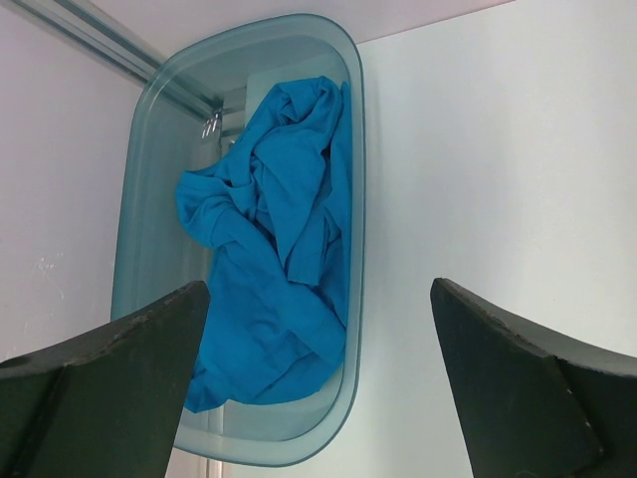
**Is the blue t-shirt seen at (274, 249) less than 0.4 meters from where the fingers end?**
yes

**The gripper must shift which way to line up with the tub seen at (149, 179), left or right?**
left

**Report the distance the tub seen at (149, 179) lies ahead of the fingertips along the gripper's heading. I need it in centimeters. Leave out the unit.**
22.8

